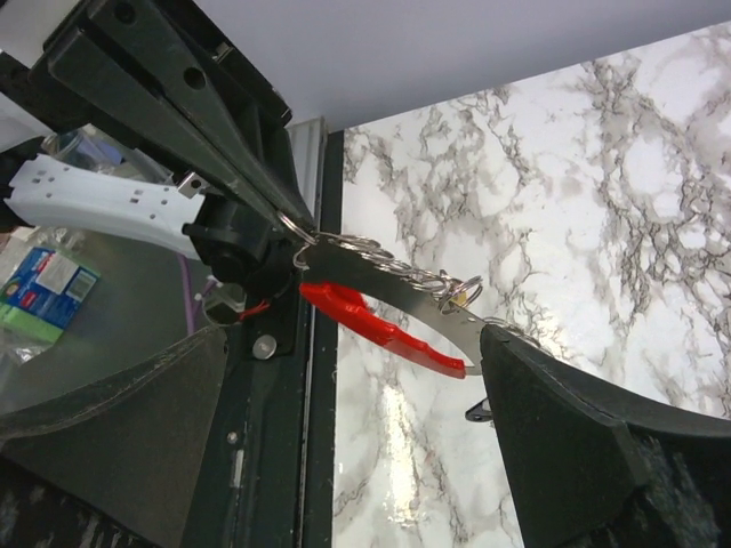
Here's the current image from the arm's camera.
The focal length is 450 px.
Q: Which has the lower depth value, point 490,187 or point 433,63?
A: point 490,187
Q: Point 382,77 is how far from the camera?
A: approx. 0.640 meters
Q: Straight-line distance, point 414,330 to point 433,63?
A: approx. 0.388 meters
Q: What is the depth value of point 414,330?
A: approx. 0.467 meters
